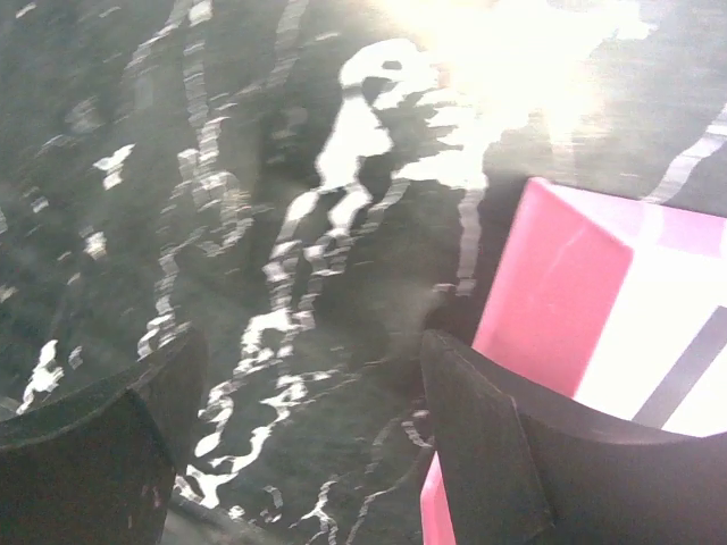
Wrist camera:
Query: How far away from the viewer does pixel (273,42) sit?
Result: 15.5 centimeters
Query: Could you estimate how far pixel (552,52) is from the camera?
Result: 15.6 centimeters
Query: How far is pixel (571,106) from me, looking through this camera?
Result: 16.1 centimeters
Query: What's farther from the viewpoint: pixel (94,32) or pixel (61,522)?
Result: pixel (94,32)
